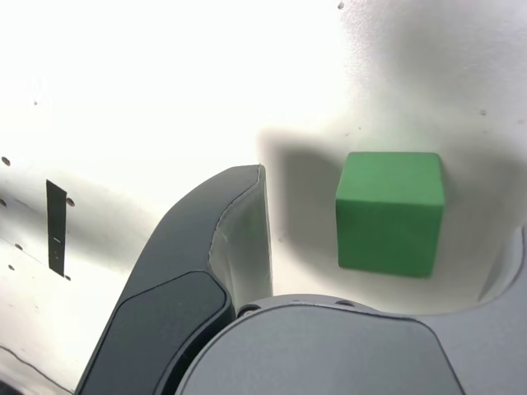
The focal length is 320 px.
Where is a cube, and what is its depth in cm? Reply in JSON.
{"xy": [390, 195], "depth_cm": 12.5}
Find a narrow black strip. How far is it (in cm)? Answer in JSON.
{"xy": [55, 193], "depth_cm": 27.1}
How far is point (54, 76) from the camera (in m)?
0.198
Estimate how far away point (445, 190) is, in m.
0.153
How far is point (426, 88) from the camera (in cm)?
13.2
